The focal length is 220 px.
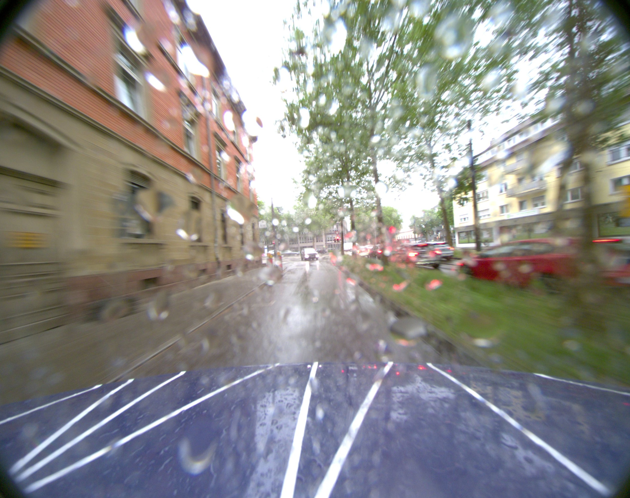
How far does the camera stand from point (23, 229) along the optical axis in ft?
13.4

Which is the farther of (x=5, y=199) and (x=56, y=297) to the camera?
(x=56, y=297)

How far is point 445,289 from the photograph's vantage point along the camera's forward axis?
5.70 metres

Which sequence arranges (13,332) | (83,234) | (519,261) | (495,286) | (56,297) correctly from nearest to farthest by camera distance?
(13,332)
(56,297)
(83,234)
(519,261)
(495,286)

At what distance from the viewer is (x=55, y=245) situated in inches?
179

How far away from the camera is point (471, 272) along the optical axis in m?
7.21

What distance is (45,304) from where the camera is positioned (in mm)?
4310

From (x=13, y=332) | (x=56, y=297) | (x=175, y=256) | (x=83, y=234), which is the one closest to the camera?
(x=13, y=332)

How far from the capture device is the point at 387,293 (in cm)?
648

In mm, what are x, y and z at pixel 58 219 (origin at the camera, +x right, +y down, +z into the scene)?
(-5366, -653, 4601)

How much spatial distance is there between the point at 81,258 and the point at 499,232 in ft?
128

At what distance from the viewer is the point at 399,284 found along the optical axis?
23.5ft

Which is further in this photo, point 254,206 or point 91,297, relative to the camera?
point 254,206

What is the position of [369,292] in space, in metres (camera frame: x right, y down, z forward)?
(1.82, 1.42, 7.58)

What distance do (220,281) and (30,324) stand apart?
7171mm

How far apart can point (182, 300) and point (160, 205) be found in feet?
10.8

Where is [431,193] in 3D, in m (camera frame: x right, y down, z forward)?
(11.59, -5.84, 22.34)

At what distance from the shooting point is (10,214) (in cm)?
389

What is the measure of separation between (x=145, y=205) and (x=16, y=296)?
12.6ft

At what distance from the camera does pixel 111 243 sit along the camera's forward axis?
5.10 meters

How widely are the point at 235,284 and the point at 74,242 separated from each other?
6426 millimetres

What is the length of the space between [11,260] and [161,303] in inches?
138

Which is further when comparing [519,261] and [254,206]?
[254,206]
